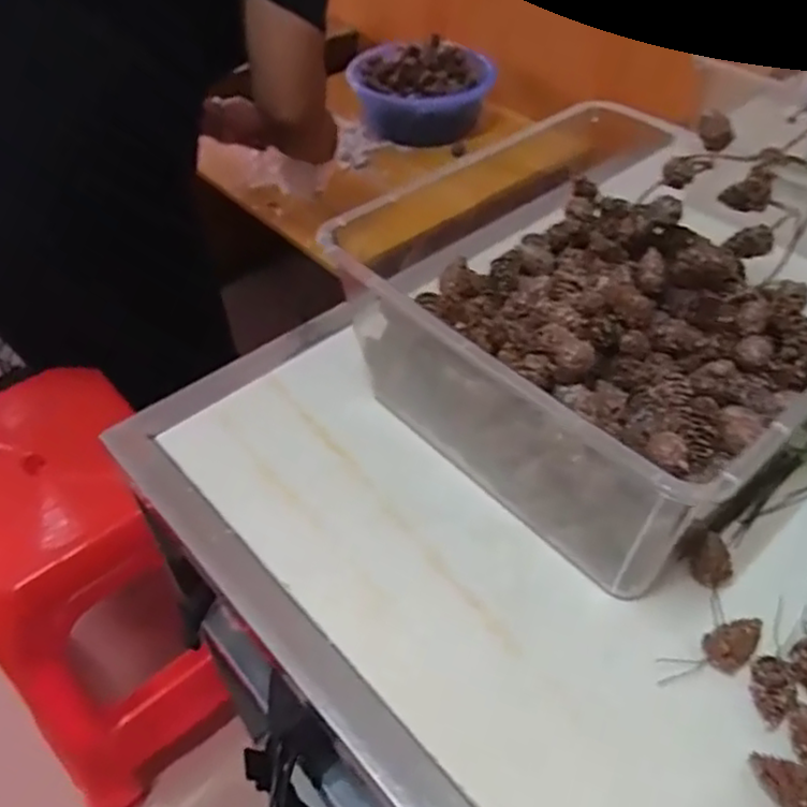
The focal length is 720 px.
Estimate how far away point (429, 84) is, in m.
1.344
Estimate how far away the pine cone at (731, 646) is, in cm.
40.9
